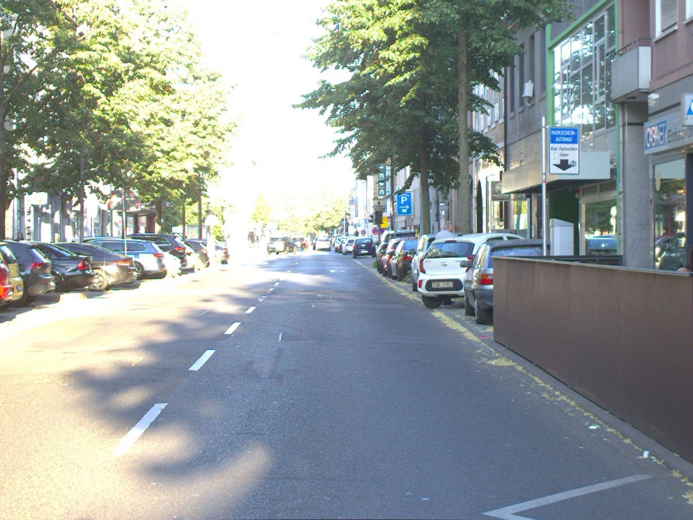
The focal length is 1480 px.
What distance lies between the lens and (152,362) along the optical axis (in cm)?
1690

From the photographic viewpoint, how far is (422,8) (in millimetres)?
33311

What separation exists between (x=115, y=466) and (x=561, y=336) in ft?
25.1

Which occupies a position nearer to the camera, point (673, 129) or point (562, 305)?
point (562, 305)

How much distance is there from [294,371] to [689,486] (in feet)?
23.4

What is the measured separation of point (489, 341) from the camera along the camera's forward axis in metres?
21.3

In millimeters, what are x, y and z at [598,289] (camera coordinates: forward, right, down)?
(13946, 2362, 276)

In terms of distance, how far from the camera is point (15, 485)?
8.76 m

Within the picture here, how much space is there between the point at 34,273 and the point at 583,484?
2298 centimetres

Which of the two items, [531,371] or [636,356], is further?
[531,371]

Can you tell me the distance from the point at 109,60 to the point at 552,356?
23.0 m

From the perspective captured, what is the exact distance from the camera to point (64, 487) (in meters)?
8.76

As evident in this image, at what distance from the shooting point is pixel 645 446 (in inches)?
439

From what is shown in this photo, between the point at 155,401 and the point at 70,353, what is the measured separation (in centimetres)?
629

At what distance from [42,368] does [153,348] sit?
2373 millimetres

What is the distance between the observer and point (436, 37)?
32.1 m

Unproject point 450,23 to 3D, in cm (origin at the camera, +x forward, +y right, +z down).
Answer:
(3414, 239, -540)

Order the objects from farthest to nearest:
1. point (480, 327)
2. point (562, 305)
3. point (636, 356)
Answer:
point (480, 327), point (562, 305), point (636, 356)

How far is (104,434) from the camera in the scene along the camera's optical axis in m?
10.9

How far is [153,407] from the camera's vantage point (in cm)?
1256

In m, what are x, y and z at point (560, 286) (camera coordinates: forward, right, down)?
(16.21, 2.33, 0.28)

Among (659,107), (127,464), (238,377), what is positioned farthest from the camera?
(659,107)

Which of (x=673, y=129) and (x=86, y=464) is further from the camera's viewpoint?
(x=673, y=129)
